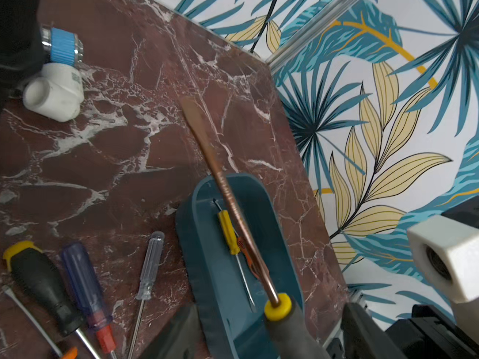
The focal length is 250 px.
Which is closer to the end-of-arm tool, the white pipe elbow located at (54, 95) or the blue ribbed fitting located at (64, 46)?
The white pipe elbow
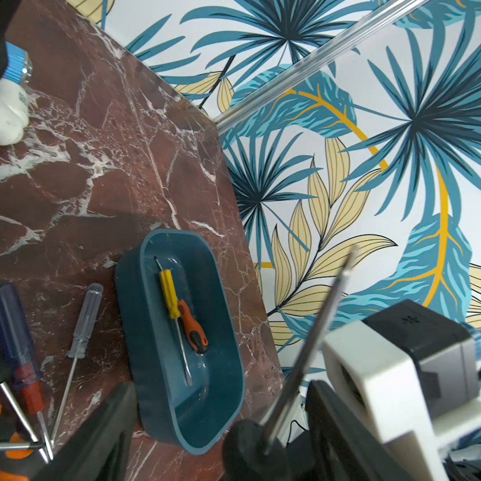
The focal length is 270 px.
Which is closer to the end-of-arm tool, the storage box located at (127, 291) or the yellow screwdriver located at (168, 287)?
The storage box
